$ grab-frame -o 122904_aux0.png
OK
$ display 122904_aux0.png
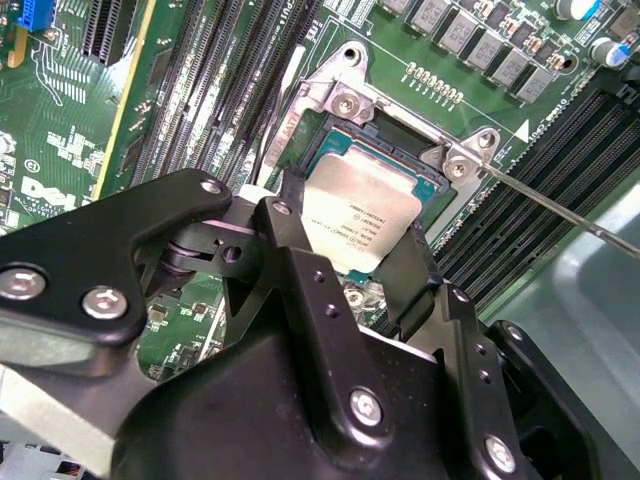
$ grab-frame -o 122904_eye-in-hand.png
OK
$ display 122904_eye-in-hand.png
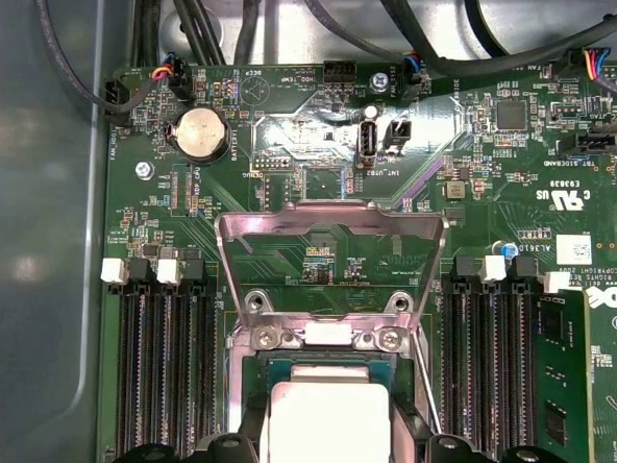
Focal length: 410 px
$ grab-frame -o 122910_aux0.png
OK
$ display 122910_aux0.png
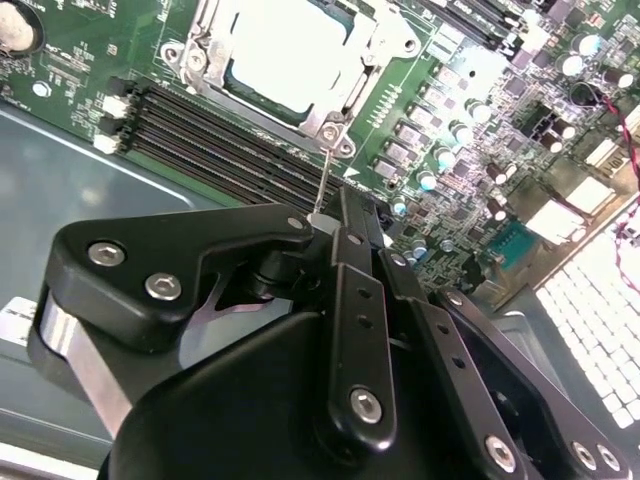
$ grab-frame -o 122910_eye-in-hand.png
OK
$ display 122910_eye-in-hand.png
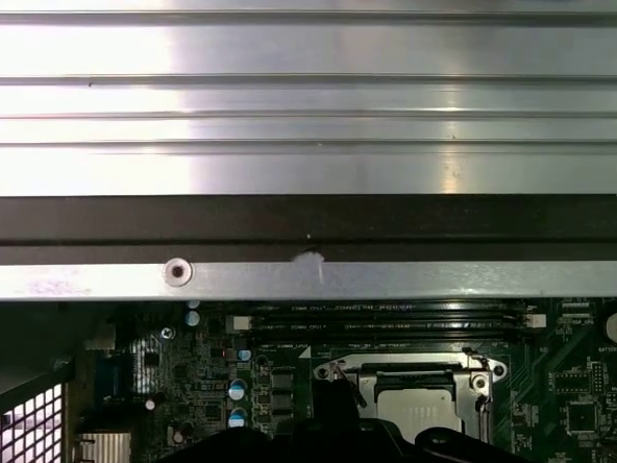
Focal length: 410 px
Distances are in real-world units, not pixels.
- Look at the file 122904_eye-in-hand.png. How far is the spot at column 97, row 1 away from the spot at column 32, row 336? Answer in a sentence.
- The direct distance between the spot at column 97, row 1 and the spot at column 32, row 336 works out to 13.1 cm.
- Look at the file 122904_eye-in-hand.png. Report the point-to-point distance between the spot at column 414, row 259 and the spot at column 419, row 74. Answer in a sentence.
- The distance separating the spot at column 414, row 259 and the spot at column 419, row 74 is roughly 6.8 cm.
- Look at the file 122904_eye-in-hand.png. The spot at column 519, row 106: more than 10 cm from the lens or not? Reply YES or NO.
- YES.
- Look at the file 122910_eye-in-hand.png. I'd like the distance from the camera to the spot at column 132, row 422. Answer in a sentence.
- The spot at column 132, row 422 has a depth from the camera of 19.5 cm.
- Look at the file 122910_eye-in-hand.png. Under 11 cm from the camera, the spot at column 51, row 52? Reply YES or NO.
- NO.
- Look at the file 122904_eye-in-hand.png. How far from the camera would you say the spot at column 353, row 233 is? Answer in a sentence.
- The picture puts the spot at column 353, row 233 at a depth of 16.1 cm.
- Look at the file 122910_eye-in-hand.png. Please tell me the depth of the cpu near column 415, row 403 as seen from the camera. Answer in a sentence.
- The distance from the camera to the cpu near column 415, row 403 is 20.9 cm.
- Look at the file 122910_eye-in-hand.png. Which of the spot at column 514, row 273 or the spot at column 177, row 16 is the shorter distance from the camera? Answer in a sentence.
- Between the spot at column 514, row 273 and the spot at column 177, row 16, the one that comes first in depth is the spot at column 514, row 273.
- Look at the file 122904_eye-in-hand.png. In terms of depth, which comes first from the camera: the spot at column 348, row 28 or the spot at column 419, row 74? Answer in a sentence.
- Of the two, the spot at column 348, row 28 and the spot at column 419, row 74, the one nearest the camera is the spot at column 419, row 74.
